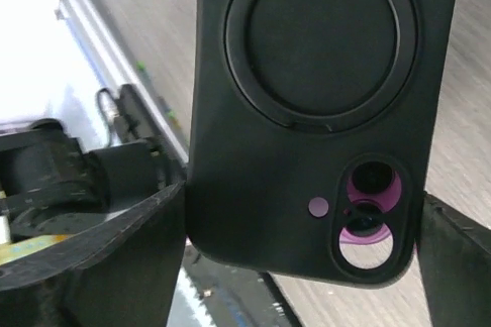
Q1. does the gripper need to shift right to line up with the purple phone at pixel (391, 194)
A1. yes

